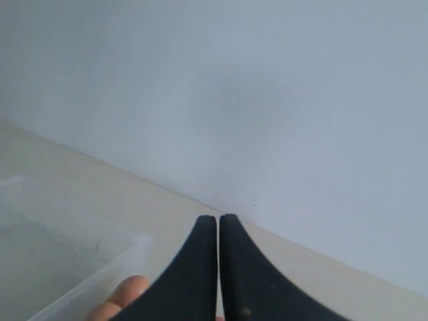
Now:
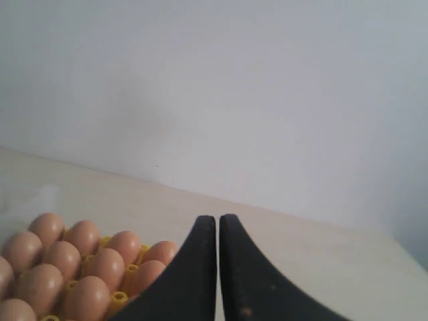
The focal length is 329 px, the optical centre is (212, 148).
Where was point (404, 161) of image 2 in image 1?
out of view
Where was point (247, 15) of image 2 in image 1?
[391, 47]
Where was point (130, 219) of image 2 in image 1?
hidden
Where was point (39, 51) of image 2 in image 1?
[148, 77]
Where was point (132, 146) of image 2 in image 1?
[230, 183]
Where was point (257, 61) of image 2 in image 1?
[397, 103]
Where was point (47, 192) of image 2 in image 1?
[141, 245]
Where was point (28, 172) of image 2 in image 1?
[125, 199]
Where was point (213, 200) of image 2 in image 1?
[316, 258]
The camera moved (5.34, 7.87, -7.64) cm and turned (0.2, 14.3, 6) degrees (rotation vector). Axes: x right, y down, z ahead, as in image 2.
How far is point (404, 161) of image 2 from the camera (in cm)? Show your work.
Match in image 1: out of view, so can't triangulate
Estimated depth ~ 66.8 cm
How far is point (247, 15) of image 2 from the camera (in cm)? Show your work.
Match in image 1: (391, 47)
Lens distortion: small
Without the rotation = (391, 47) rotated by (-0.2, -14.3, -6) degrees = (286, 45)
Disparity in x = 286 - 247 = 39 px
Pixels from centre = 286 - 212 = 74 px
Depth = (focal length * move right - pixels from centre * move ahead) / disparity = (329 * 5.34 - 74 * (-7.64)) / 39 = (1756.86 - (-565.36)) / 39 = 2322.22 / 39 = 59.5 cm
